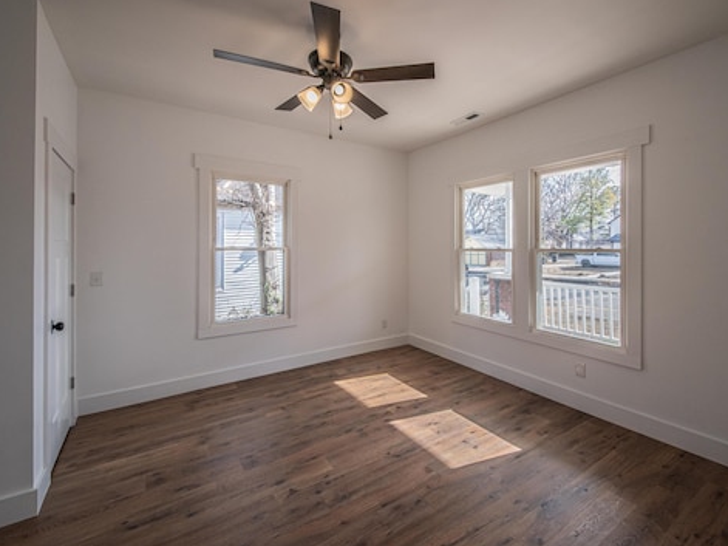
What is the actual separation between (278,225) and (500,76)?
271cm

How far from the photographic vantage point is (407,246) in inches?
205

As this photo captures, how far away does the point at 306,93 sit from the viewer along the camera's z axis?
2315mm

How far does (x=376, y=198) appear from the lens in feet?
16.1

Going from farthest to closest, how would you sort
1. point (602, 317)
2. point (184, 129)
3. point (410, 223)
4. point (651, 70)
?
point (410, 223) > point (184, 129) > point (602, 317) > point (651, 70)

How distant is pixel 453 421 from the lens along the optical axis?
116 inches

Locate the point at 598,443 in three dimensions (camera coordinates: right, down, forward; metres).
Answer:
(1.71, 1.23, 2.54)

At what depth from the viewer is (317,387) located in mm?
3745

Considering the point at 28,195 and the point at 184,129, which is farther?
the point at 184,129

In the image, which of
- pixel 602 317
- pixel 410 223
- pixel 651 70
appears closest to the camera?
pixel 651 70

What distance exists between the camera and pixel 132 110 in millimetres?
3411

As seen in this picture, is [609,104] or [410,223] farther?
[410,223]

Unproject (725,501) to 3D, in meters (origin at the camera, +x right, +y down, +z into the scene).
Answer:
(2.02, 1.27, 1.90)

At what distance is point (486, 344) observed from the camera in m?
4.02

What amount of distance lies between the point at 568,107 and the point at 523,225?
42.6 inches

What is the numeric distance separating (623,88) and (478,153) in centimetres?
151

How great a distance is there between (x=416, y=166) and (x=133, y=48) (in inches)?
130

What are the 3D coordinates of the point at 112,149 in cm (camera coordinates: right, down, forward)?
(-216, -107, 334)

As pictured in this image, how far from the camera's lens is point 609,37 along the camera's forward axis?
228 centimetres

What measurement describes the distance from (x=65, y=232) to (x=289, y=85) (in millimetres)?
2068

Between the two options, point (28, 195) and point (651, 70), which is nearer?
point (28, 195)

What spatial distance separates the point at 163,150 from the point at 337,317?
2.54 m

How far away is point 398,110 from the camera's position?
11.7 ft
